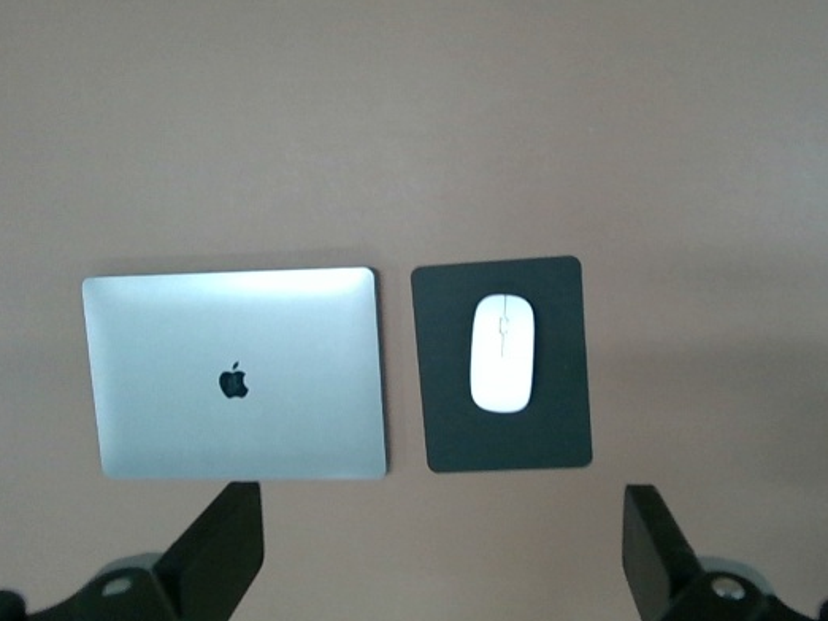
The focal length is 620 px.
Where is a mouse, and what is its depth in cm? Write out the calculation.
Position in the image: (503, 353)
Edges: (500, 412), (505, 294)
Size in pixels = √((505 − 500)² + (412 − 294)²) = 118 px
True size ≈ 11.4 cm
Depth = focal length × true size / size in pixels = 620 × 11.4 / 118 = 59.9 cm
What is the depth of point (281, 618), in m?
0.649
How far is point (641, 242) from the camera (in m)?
0.581
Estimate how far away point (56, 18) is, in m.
0.604
